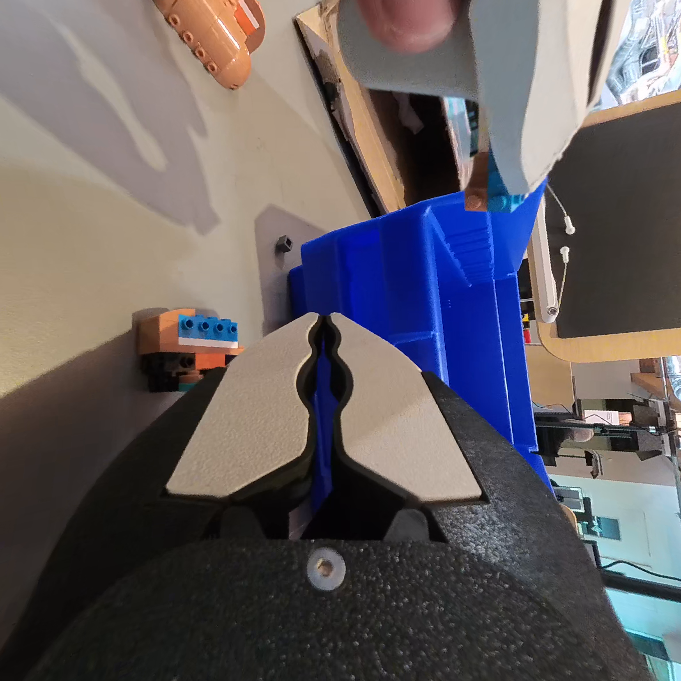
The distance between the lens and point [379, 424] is 80 millimetres.
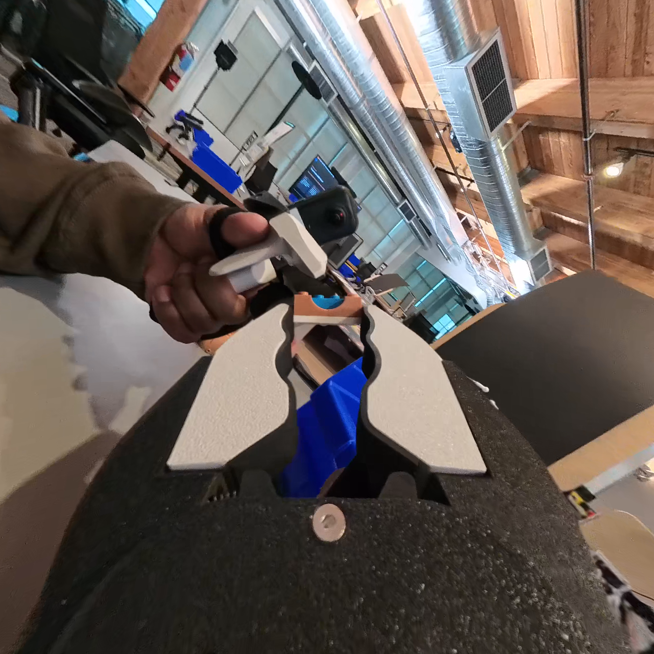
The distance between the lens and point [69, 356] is 215 millimetres.
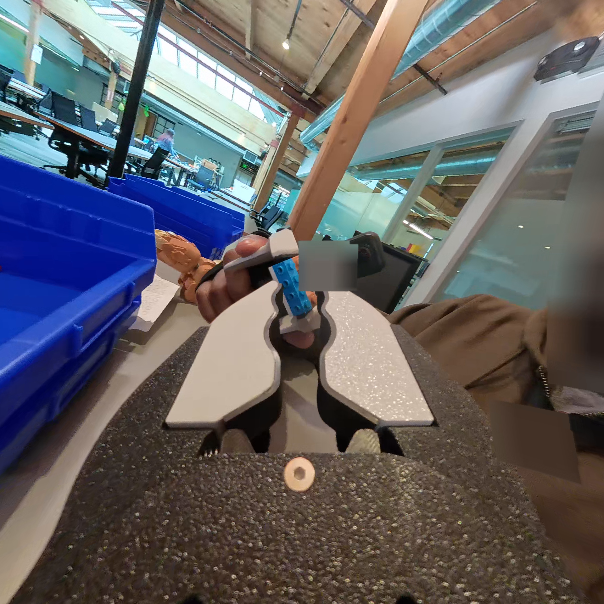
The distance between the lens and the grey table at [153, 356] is 290 millimetres.
